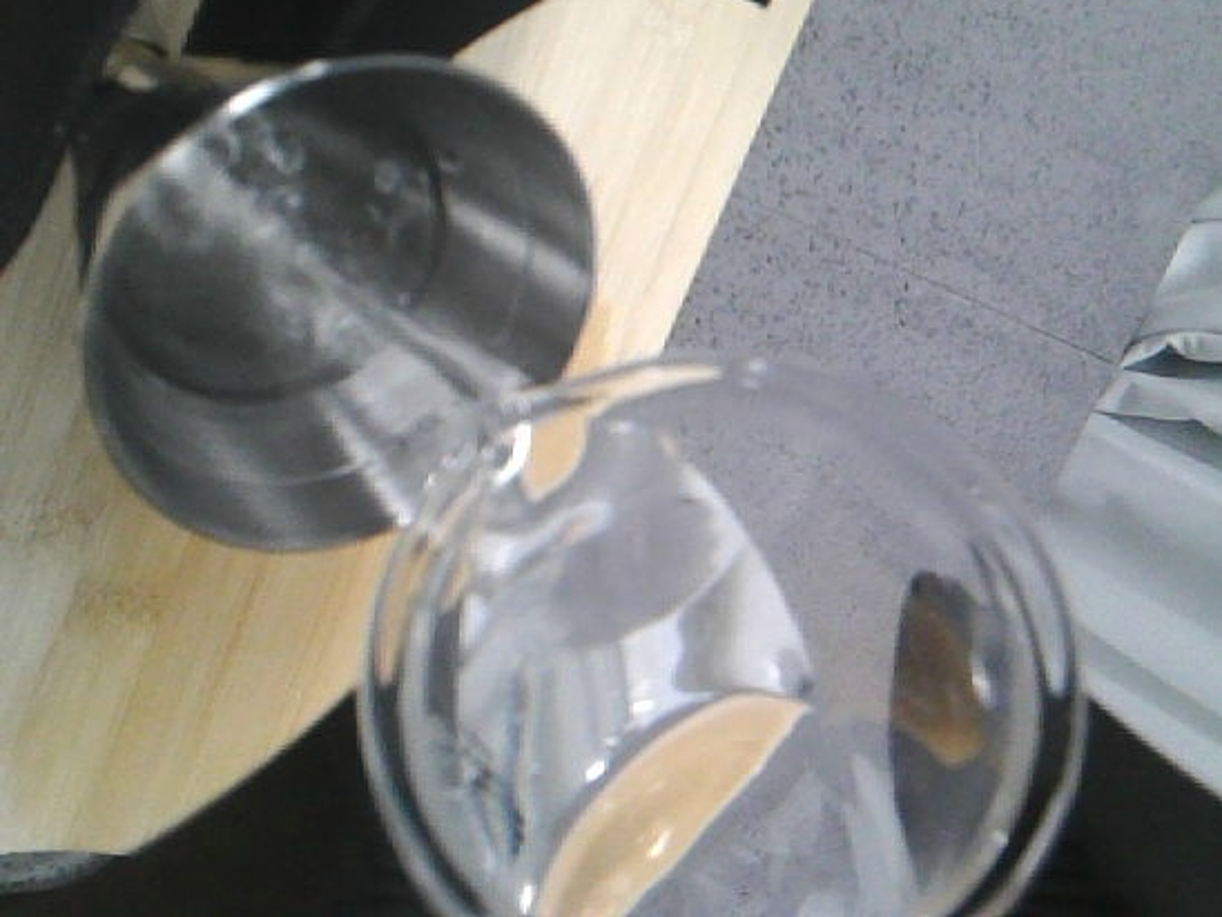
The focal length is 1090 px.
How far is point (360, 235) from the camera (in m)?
0.104
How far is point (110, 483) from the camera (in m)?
0.230
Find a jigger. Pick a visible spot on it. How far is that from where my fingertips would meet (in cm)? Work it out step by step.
Where the fingertips would meet: at (728, 655), depth ≈ 11.7 cm
Jigger: at (344, 248), depth ≈ 10.3 cm
Forward = object depth − fingertip depth = 10.3 − 11.7 = -1.4 cm
Right of the fingertips ≈ -3.6 cm
Down from the fingertips ≈ -4.2 cm
Total distance = √(forward² + right² + down²) = √((-1.4)² + (-3.6)² + (-4.2)²) = 5.7 cm
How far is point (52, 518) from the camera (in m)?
0.225
